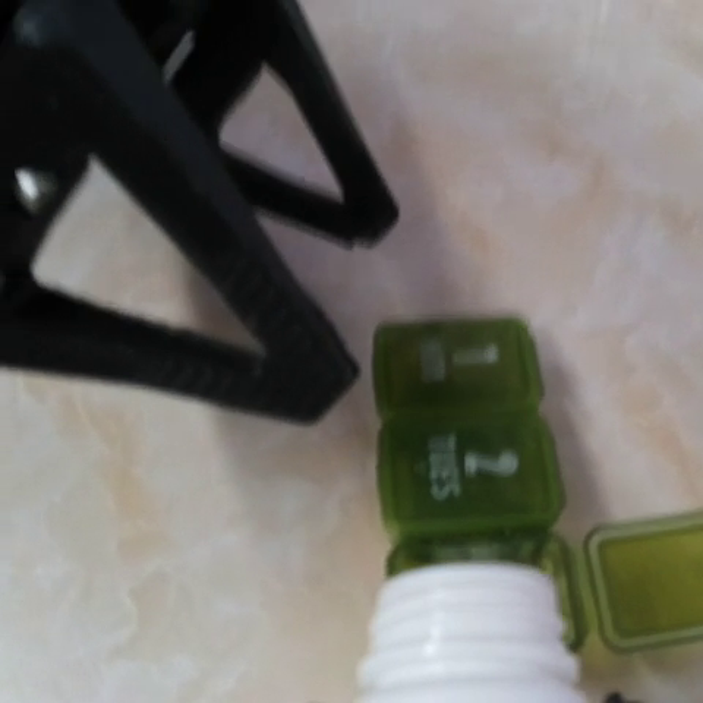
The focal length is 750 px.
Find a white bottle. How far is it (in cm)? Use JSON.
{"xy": [463, 633], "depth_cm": 8.5}
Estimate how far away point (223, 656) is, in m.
0.16
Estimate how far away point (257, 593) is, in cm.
17.0
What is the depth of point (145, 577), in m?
0.17
